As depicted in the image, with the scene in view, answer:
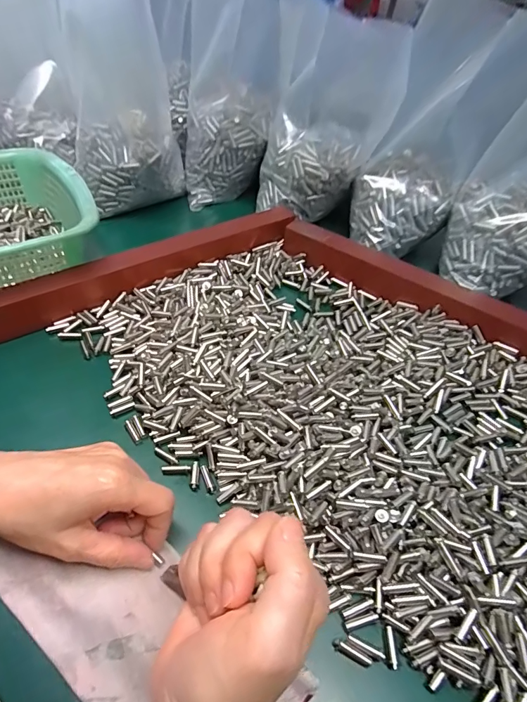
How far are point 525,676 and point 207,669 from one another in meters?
0.198

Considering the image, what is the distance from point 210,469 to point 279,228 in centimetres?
30.6

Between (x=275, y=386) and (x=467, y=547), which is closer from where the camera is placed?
(x=467, y=547)

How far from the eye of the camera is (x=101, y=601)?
0.679 ft

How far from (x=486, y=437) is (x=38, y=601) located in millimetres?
337

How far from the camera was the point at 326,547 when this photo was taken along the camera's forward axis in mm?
248

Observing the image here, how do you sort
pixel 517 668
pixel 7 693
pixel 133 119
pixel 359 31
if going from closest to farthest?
pixel 7 693 < pixel 517 668 < pixel 359 31 < pixel 133 119

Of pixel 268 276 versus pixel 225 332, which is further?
pixel 268 276

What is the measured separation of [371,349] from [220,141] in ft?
1.063

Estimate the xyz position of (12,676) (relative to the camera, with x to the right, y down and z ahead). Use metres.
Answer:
(-0.137, 0.178, 0.183)

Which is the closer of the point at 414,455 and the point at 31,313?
the point at 414,455

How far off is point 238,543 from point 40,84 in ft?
1.865

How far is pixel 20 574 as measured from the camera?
0.211 metres

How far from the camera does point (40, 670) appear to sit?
0.612ft

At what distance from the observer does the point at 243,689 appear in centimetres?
12.4

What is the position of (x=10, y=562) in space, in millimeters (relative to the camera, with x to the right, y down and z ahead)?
(-155, 130, 214)

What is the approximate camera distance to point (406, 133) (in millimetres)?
440

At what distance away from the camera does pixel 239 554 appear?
0.156 m

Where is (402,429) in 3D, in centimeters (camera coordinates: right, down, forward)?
(10.8, 6.5, 31.9)

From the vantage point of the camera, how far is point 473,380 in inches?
14.36

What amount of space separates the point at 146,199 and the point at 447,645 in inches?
21.03

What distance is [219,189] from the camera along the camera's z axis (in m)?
0.551

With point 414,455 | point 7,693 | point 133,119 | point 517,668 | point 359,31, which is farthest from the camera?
point 133,119
